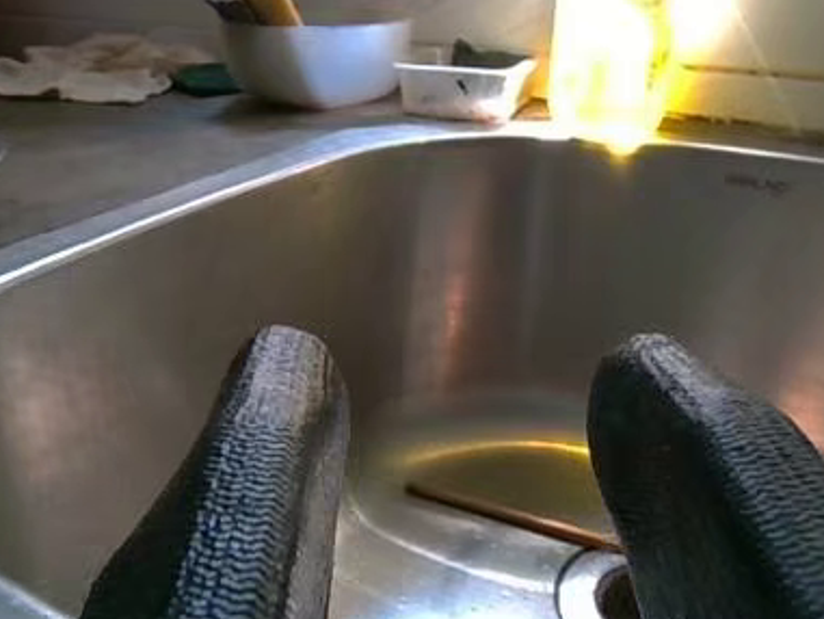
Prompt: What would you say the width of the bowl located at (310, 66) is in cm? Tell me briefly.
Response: roughly 5.3 centimetres

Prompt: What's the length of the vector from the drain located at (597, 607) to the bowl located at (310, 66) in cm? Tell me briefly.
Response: Close to 35.0 centimetres.

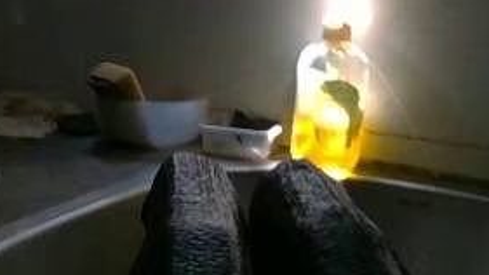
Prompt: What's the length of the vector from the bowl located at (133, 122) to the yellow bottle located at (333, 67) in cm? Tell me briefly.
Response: Close to 21.3 centimetres.

